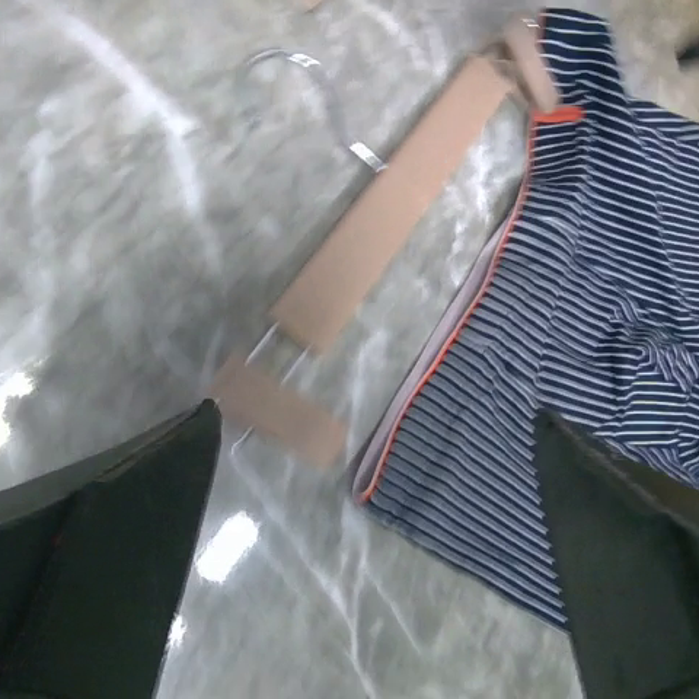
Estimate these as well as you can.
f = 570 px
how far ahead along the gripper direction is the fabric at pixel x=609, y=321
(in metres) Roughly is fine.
0.16
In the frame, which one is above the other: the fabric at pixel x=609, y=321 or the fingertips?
the fabric at pixel x=609, y=321
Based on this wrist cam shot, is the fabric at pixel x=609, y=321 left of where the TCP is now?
no
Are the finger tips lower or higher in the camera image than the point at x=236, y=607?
higher
